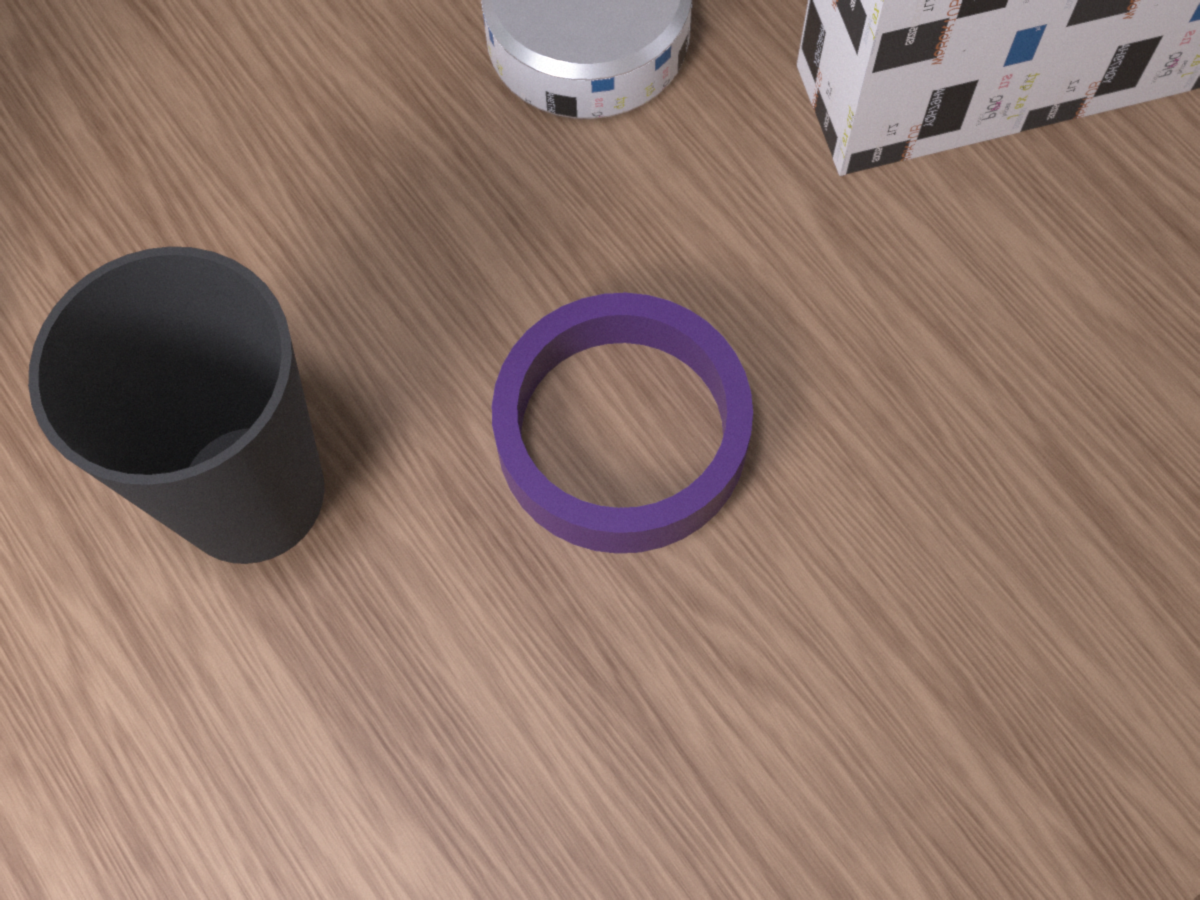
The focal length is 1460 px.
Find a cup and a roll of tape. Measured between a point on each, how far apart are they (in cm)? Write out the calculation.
Cup: pixel (182, 398), depth ≈ 51.9 cm
Roll of tape: pixel (616, 328), depth ≈ 55.3 cm
Offset in the image plane ≈ 15.7 cm
Depth offset = 55.3 − 51.9 = 3.4 cm
Straight-line distance = √(offset in the image plane² + depth offset²) = √(15.7² + 3.4²) = 16.1 cm
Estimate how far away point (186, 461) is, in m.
0.542
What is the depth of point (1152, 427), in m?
0.549
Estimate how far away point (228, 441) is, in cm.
54.8
